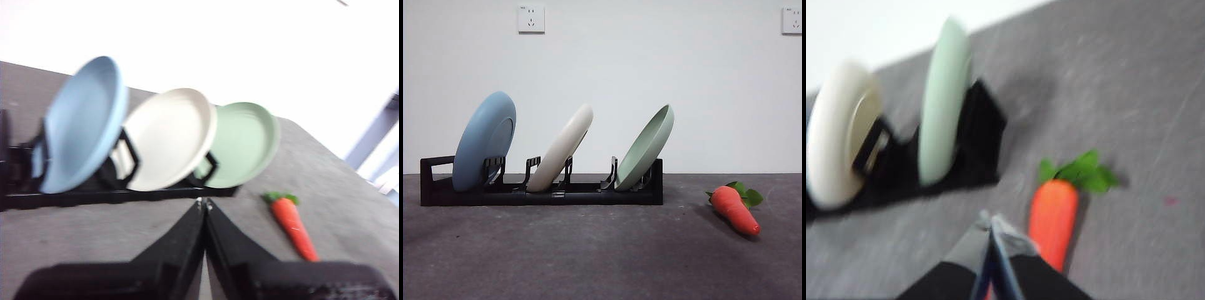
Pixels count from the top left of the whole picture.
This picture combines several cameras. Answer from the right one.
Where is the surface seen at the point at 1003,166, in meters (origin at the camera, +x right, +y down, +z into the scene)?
(-0.002, 0.020, 0.482)

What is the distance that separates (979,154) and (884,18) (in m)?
0.51

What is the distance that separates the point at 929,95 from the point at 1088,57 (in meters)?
0.29

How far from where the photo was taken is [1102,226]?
1.195ft

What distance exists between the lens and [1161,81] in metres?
0.46

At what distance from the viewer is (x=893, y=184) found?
1.682ft

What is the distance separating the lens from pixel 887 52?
2.856 ft

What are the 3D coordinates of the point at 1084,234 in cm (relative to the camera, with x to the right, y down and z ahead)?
(7.3, 7.8, 36.7)

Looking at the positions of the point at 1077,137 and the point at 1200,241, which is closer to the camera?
the point at 1200,241

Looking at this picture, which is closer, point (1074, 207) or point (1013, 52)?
point (1074, 207)

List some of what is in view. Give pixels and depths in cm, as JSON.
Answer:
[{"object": "green plate", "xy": [943, 102], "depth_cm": 37.2}, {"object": "carrot", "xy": [1055, 212], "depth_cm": 35.6}]

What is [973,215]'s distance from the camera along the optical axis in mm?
445

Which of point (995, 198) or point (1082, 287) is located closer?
point (1082, 287)

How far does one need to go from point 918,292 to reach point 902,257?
0.39 metres

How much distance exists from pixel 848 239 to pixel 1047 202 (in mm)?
291

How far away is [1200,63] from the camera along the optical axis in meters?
0.46

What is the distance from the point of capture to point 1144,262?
0.33 m

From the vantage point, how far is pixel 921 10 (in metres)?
0.80
